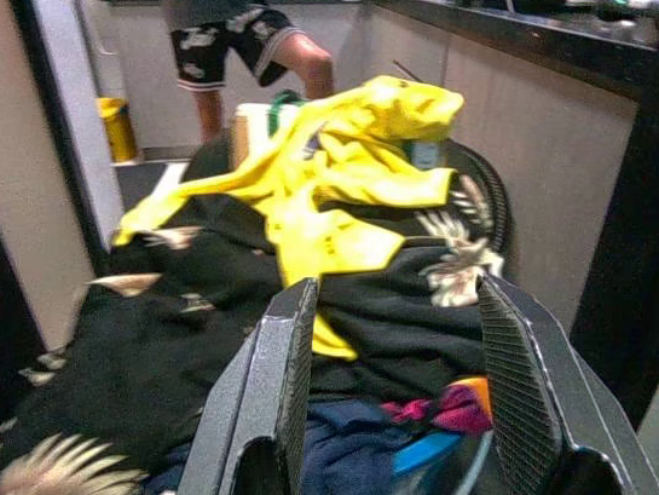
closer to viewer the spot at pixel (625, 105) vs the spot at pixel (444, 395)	The spot at pixel (444, 395).
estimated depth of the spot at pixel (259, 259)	411 mm.
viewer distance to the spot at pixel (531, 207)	884 mm.
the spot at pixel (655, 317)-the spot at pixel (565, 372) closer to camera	The spot at pixel (565, 372).
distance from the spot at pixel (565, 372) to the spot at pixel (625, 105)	682 mm.
